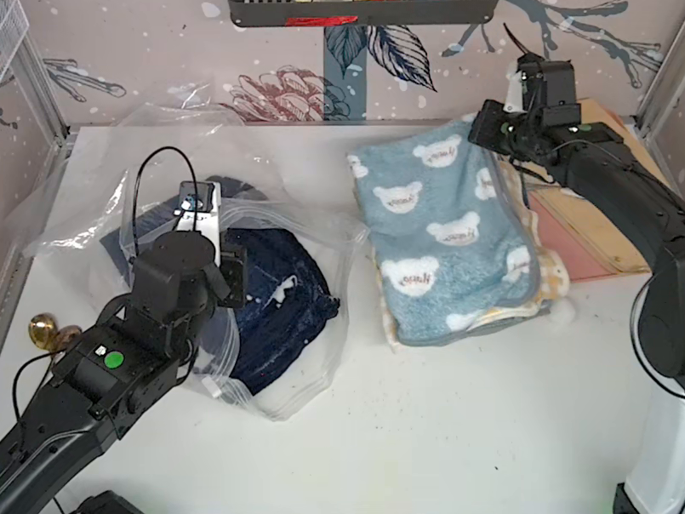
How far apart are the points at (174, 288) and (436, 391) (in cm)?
49.8
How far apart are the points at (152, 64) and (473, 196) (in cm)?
65.3
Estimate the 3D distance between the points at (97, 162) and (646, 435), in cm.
98.5
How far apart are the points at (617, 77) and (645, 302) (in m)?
0.790
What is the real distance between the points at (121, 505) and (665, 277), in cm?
60.5
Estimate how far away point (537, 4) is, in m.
1.108
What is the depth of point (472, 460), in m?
0.834
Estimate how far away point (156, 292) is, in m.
0.530
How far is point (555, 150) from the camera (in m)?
0.709
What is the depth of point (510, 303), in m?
0.849
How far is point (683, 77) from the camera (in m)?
1.157
